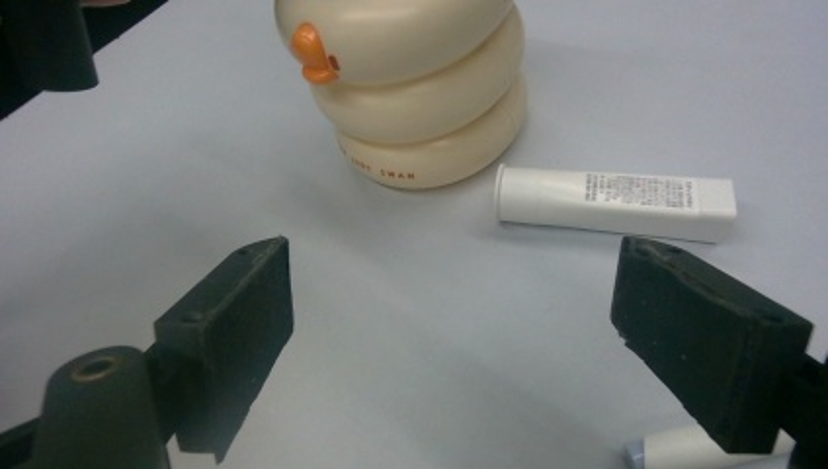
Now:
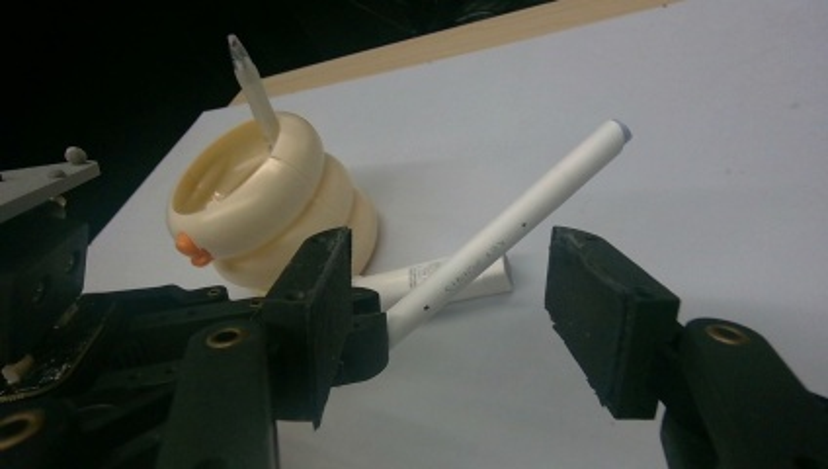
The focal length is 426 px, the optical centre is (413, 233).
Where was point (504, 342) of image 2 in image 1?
hidden
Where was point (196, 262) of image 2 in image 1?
[309, 75]
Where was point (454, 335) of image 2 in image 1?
hidden
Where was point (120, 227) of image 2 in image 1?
[157, 33]
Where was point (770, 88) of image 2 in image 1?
out of view
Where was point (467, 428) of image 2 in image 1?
[635, 402]
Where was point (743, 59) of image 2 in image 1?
out of view
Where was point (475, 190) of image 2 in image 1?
[666, 103]
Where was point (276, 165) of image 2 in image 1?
out of view
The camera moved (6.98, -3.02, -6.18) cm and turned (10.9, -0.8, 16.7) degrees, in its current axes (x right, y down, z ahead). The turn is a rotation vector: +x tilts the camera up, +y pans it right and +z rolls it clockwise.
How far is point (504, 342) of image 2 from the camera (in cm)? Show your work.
Same point in image 1: hidden, so can't triangulate
Depth ≈ 20.9 cm
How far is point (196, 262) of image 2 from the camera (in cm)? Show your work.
Same point in image 1: (309, 75)
Lens distortion: small
Without the rotation = (309, 75) rotated by (-10.9, 0.8, -16.7) degrees = (292, 195)
Shift in x = 292 − 196 = 96 px
Pixels from centre = 292 − 413 = -121 px
Depth = (focal length × move right − pixels from centre × move ahead) ÷ shift = (426 × 6.98 − (-121) × (-6.18)) ÷ 96 = (2973.48 − 747.78) ÷ 96 = 2225.7 ÷ 96 = 23.2 cm
